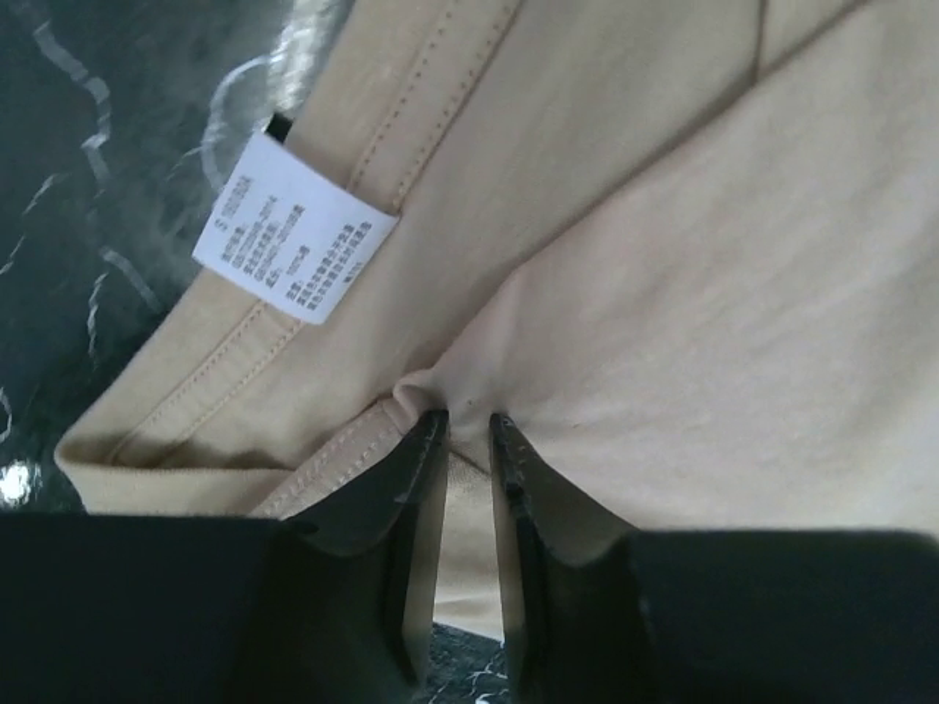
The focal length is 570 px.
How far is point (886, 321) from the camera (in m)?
0.135
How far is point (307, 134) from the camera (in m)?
0.109
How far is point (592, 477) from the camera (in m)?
0.160
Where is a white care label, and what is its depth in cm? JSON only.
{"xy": [294, 242], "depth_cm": 11.7}
